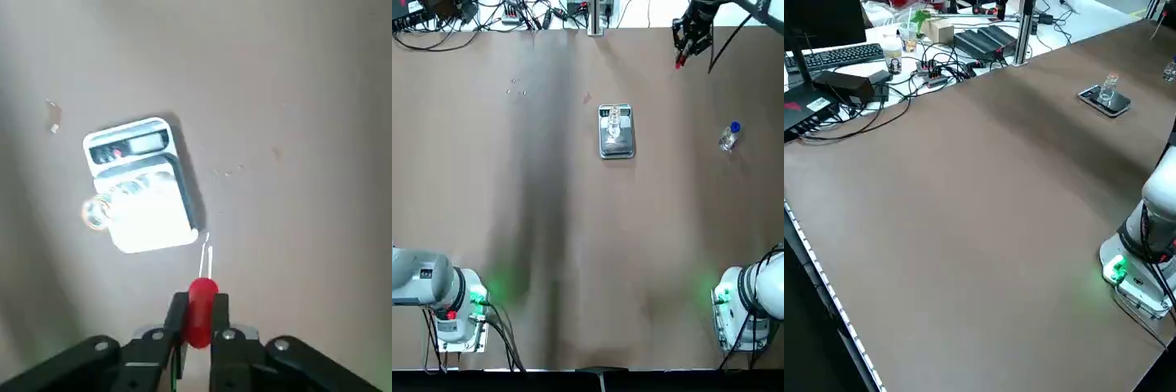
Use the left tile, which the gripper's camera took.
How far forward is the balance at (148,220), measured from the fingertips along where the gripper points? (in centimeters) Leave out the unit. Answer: 35.2
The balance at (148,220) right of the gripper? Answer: No
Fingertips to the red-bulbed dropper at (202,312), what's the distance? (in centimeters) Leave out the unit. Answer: 1.7
